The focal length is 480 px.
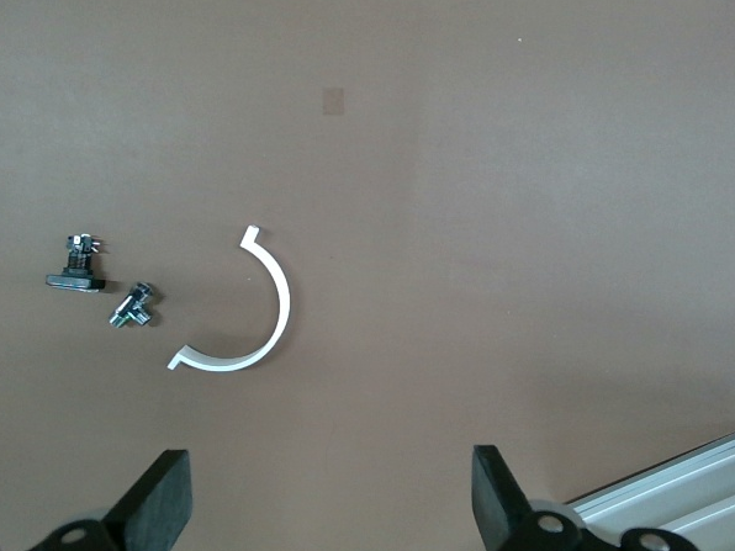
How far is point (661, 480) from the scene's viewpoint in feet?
1.861

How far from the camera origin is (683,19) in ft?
1.715

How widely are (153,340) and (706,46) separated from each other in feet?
2.355

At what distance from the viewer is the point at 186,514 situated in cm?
14.7

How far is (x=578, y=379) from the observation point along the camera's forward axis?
577mm

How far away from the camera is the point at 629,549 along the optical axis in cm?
9.6

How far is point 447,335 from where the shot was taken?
573mm

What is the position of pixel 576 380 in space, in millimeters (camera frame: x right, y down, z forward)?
(253, 127, 577)

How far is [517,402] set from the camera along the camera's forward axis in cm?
58.2

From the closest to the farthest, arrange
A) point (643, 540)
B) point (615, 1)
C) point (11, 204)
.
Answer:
point (643, 540) < point (615, 1) < point (11, 204)

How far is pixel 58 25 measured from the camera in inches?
20.88

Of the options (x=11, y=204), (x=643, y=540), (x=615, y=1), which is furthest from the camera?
(x=11, y=204)

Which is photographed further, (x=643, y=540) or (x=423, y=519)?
(x=423, y=519)

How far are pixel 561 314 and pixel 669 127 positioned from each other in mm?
242

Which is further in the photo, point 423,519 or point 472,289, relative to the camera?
point 423,519

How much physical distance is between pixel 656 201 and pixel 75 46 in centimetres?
68.5

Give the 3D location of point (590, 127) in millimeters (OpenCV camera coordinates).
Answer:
(252, -167, 540)

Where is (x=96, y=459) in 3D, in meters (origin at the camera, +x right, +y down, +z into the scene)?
(-0.344, 0.234, 0.599)

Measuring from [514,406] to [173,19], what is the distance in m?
0.599

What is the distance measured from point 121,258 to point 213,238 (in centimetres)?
11.5

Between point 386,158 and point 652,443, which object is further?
point 652,443

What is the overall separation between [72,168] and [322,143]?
11.60 inches

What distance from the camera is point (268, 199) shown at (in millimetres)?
555
